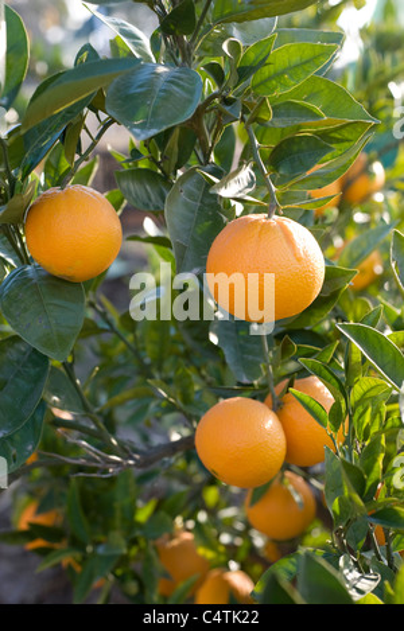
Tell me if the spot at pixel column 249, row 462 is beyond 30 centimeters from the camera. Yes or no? Yes.
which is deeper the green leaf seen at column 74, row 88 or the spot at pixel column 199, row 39 spot at pixel column 199, row 39
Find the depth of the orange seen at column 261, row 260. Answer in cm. 63.8
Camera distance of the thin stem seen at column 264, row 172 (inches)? 25.8
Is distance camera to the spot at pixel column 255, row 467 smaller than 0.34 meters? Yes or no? No.
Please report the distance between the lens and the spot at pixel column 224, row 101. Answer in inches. 27.0
